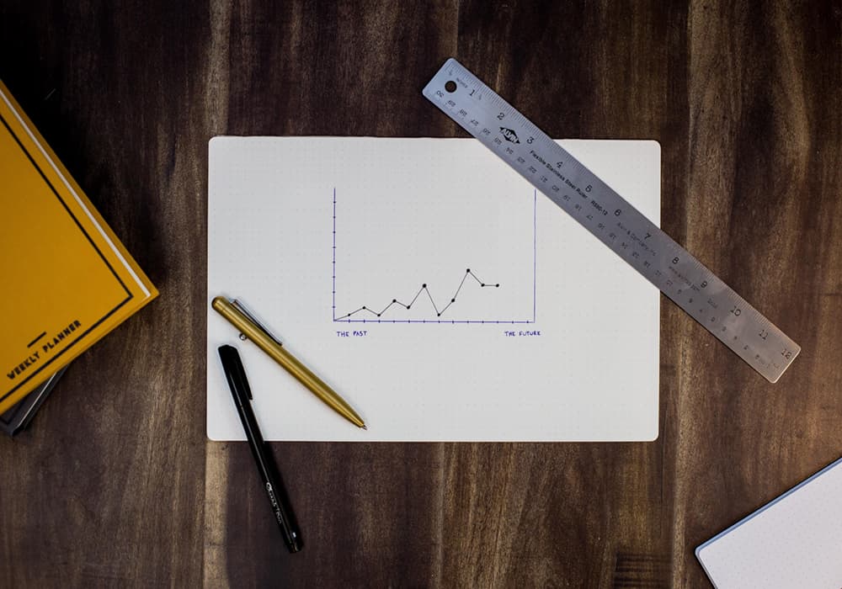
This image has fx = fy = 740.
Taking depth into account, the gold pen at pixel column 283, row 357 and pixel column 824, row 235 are 38 cm apart.
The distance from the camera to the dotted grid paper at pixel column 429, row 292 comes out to 50 cm.
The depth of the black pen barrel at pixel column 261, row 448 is 49 cm.
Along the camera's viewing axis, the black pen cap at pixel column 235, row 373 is 49 cm out.
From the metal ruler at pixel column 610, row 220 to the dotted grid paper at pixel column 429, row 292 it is 13 cm.
